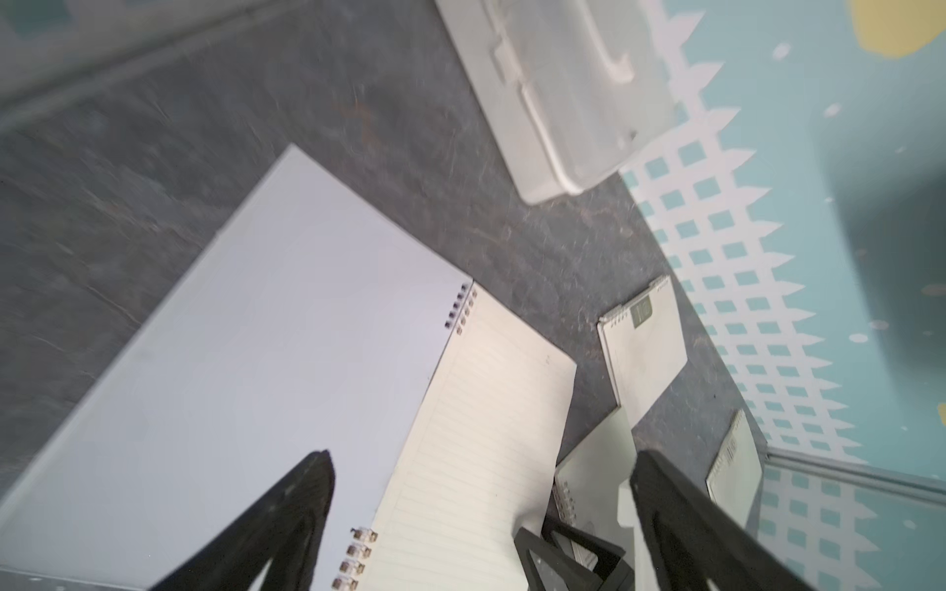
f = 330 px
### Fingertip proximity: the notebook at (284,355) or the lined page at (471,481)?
the notebook

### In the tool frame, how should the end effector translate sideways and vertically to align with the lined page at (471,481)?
0.6 cm left and 20.5 cm down

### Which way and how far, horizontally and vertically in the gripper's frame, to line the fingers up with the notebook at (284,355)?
13.8 cm left and 5.9 cm down

